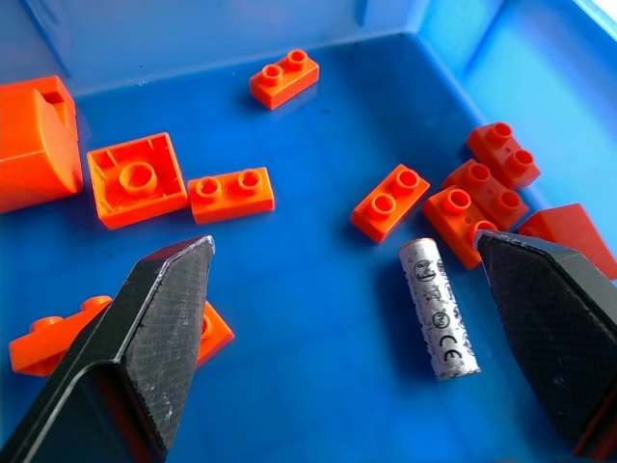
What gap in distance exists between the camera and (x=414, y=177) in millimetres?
153

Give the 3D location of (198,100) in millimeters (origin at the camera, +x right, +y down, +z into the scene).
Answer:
(-49, -60, 176)

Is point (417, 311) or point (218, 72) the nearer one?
point (417, 311)

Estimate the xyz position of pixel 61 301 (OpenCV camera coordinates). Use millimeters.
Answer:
(-85, 25, 132)

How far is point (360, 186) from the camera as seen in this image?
163 mm

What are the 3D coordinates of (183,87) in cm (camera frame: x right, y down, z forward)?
(-5.7, -6.8, 17.9)

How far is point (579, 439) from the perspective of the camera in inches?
2.52

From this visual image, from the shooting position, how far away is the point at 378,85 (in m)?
0.189

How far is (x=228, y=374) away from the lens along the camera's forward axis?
0.124 m

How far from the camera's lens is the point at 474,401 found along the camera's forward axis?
0.126 metres

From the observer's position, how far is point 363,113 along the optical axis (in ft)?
0.593

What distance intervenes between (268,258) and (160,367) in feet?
0.262

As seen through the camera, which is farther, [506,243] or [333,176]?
[333,176]

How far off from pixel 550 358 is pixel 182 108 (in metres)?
0.165

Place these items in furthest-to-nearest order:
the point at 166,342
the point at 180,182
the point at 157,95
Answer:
the point at 157,95 > the point at 180,182 > the point at 166,342

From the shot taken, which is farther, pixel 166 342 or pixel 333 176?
pixel 333 176

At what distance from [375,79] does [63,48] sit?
0.454ft

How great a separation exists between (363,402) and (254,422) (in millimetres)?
35

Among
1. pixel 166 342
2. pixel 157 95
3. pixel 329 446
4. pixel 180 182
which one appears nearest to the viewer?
pixel 166 342

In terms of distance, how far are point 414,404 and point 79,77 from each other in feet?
0.608

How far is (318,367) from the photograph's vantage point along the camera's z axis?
0.418 feet

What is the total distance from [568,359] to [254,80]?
15.9 cm

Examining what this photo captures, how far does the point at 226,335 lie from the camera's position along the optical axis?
0.123m
